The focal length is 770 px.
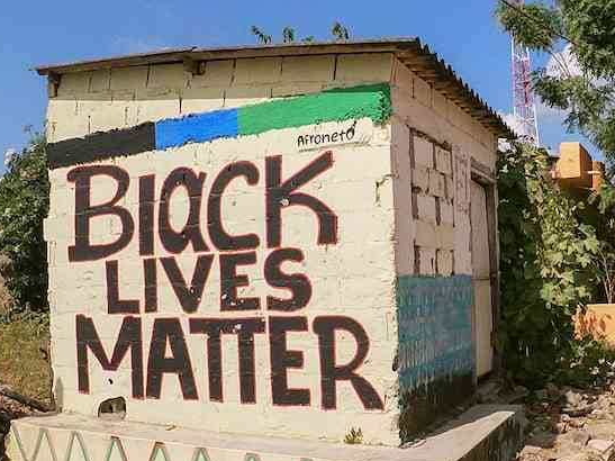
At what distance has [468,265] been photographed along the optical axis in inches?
254

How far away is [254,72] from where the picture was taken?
17.9 feet

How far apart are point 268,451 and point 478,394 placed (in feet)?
7.97

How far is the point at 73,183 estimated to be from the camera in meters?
6.36

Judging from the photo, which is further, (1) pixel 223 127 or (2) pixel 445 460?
(1) pixel 223 127

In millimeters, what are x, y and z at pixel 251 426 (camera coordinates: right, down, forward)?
(-380, 1340, 5268)

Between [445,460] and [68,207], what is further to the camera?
[68,207]

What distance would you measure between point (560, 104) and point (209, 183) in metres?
9.14

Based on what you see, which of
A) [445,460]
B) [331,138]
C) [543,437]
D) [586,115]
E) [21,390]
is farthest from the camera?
[586,115]

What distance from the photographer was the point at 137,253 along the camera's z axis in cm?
592

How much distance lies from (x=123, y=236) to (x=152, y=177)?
522mm

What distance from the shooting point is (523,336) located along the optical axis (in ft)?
24.5

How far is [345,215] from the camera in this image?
4.96 m

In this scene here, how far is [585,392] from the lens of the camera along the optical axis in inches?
293

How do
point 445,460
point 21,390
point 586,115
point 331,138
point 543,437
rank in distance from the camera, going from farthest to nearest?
point 586,115
point 21,390
point 543,437
point 331,138
point 445,460

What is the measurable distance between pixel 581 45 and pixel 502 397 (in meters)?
7.26

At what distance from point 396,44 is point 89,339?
130 inches

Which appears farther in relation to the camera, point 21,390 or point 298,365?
point 21,390

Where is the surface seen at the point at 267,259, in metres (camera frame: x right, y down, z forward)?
(-0.27, 0.20, 5.28)

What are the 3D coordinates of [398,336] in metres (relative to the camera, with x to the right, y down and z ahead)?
(0.57, 0.67, 4.80)

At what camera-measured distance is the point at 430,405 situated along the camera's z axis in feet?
17.5

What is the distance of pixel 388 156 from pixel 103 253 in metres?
2.50

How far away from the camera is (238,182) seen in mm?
5445
